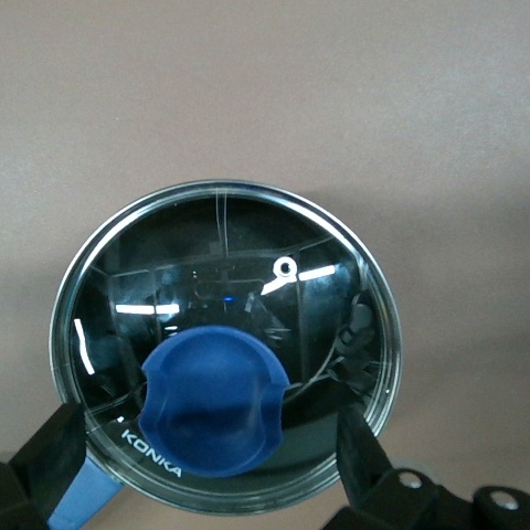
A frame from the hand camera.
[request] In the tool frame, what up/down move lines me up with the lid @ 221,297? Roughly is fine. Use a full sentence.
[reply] Shift 5cm up.
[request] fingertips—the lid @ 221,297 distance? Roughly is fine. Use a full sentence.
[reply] The lid @ 221,297 lies roughly 6cm from the fingertips.
